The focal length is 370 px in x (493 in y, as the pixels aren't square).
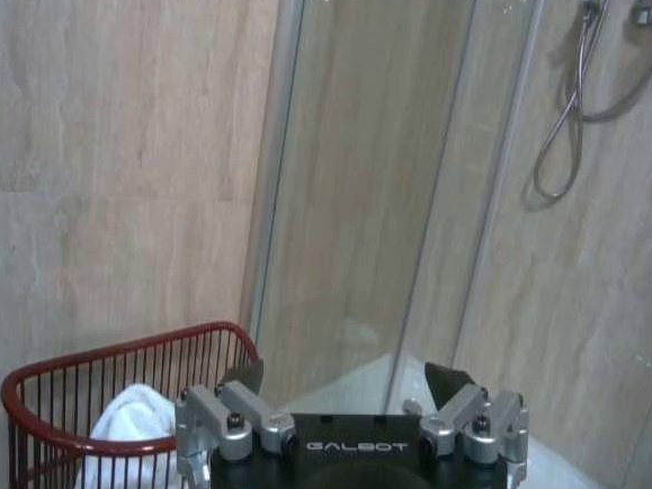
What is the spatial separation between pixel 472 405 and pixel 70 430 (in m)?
0.71

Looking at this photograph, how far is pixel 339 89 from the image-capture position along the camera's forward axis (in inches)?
28.64

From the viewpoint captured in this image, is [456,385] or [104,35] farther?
[104,35]

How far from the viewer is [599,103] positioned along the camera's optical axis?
1088mm

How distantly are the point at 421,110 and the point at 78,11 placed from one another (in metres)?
0.53

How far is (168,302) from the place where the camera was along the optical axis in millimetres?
714

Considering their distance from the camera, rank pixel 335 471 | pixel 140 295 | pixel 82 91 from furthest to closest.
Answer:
pixel 140 295
pixel 82 91
pixel 335 471

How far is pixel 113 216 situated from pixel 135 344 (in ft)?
0.59

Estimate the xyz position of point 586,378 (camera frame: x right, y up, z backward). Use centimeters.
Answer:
(79.1, -30.4, -110.6)

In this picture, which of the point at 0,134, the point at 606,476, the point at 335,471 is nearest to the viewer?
the point at 335,471

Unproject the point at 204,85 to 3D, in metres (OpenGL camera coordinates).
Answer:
(-0.224, 0.220, -0.679)

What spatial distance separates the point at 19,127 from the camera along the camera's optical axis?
0.51 metres

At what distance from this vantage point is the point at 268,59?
0.77 m

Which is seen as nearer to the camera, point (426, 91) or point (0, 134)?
point (0, 134)

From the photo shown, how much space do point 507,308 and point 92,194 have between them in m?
1.21

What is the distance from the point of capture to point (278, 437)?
5.36 inches

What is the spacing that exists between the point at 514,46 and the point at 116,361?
76.3cm

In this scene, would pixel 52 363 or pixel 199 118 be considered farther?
pixel 199 118

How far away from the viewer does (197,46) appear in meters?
0.66

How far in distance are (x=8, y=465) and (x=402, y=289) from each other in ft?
2.20

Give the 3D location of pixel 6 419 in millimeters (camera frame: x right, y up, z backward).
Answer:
(-491, -202, -561)

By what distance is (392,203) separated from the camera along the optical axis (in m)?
0.66

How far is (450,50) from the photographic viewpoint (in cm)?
59.7
